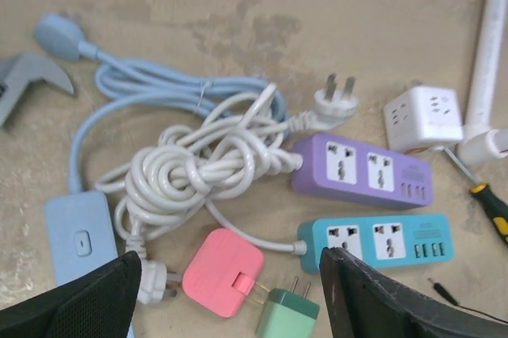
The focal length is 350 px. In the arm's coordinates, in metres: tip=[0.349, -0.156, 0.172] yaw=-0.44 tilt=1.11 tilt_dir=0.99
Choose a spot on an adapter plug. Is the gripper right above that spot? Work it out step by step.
Adapter plug: at (291, 312)
Where the gripper would land: (193, 267)
Offset right in the image ≈ 0.082 m
Offset up in the image ≈ -0.035 m
Image right, in the arm's axes = (cos(yaw), sin(yaw)) = (cos(-0.44), sin(-0.44)) = (0.905, -0.426)
Image up, in the arm's axes = (-sin(yaw), cos(yaw)) = (0.426, 0.905)
Move = offset right × image right + offset up × image up = 0.082 × (0.905, -0.426) + (-0.035) × (0.426, 0.905) = (0.059, -0.067) m
Goal = tip + move = (0.349, -0.156) + (0.059, -0.067) = (0.408, -0.223) m
Distance to move = √(0.059² + (-0.067)²) = 0.089 m
Lined up (within 0.02 m)? 0.089 ≥ 0.02, so no
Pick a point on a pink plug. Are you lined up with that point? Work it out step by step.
Pink plug: at (224, 269)
Where the gripper would land: (193, 267)
Offset right in the image ≈ 0.026 m
Offset up in the image ≈ -0.001 m
Image right, in the arm's axes = (cos(yaw), sin(yaw)) = (cos(-0.44), sin(-0.44)) = (0.905, -0.426)
Image up, in the arm's axes = (-sin(yaw), cos(yaw)) = (0.426, 0.905)
Move = offset right × image right + offset up × image up = 0.026 × (0.905, -0.426) + (-0.001) × (0.426, 0.905) = (0.023, -0.012) m
Goal = tip + move = (0.349, -0.156) + (0.023, -0.012) = (0.372, -0.168) m
Distance to move = √(0.023² + (-0.012)²) = 0.026 m
Lined up (within 0.02 m)? 0.026 ≥ 0.02, so no
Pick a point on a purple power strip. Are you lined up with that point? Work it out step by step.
Purple power strip: at (353, 171)
Where the gripper would land: (193, 267)
Offset right in the image ≈ 0.131 m
Offset up in the image ≈ 0.085 m
Image right, in the arm's axes = (cos(yaw), sin(yaw)) = (cos(-0.44), sin(-0.44)) = (0.905, -0.426)
Image up, in the arm's axes = (-sin(yaw), cos(yaw)) = (0.426, 0.905)
Move = offset right × image right + offset up × image up = 0.131 × (0.905, -0.426) + 0.085 × (0.426, 0.905) = (0.155, 0.021) m
Goal = tip + move = (0.349, -0.156) + (0.155, 0.021) = (0.504, -0.135) m
Distance to move = √(0.155² + 0.021²) = 0.156 m
Lined up (within 0.02 m)? 0.156 ≥ 0.02, so no
